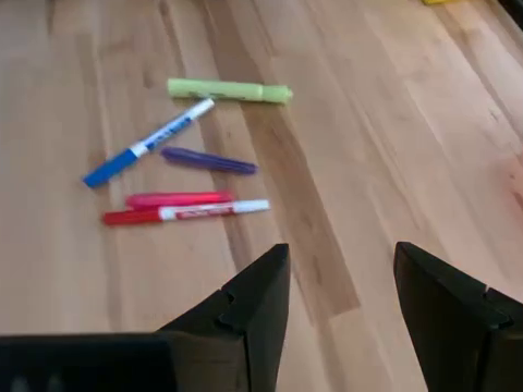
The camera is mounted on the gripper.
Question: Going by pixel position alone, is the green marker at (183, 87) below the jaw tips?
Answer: No.

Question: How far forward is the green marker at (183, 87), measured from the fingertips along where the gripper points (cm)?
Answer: 26.9 cm.

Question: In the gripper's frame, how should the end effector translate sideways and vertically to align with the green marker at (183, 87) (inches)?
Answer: Left 5.5 in; up 1.3 in.

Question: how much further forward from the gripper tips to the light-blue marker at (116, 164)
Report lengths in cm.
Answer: 20.5 cm.

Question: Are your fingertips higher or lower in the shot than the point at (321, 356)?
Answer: Higher.

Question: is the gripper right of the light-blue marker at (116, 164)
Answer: Yes.

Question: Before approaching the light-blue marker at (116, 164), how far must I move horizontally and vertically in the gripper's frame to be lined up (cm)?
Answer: Left 18.5 cm; down 2.8 cm.

